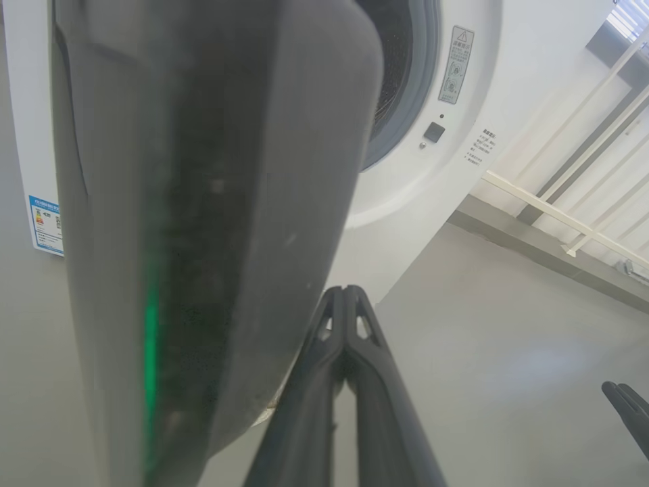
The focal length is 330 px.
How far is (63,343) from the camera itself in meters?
0.504

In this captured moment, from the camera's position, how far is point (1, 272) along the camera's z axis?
1.757ft

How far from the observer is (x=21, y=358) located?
471 mm

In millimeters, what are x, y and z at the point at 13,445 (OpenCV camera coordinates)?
(-367, 238, 406)

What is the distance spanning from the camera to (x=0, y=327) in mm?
486

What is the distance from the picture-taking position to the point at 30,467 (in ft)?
1.303

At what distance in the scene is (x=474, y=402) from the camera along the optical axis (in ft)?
2.273

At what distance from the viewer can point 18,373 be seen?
459mm

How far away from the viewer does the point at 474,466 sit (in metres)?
0.594

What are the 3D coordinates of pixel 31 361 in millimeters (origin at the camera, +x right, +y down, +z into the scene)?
(-397, 160, 474)

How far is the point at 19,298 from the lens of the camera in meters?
0.521
